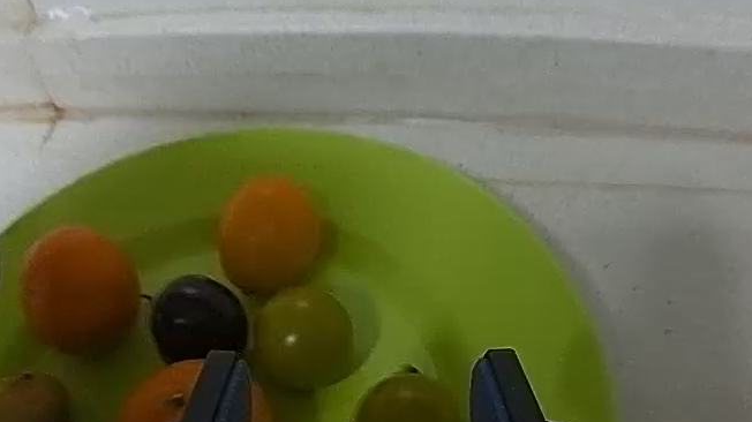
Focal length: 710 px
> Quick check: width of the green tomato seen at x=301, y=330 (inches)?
About 1.0 in, judging by the image.
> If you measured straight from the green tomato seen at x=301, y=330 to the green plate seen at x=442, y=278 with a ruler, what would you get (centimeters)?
Roughly 4.6 cm.
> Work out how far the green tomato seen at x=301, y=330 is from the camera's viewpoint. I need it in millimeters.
The green tomato seen at x=301, y=330 sits about 186 mm away.
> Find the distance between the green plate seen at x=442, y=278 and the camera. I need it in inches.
The camera is 8.2 in from the green plate seen at x=442, y=278.
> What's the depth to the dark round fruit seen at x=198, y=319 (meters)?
Estimated at 0.187 m.
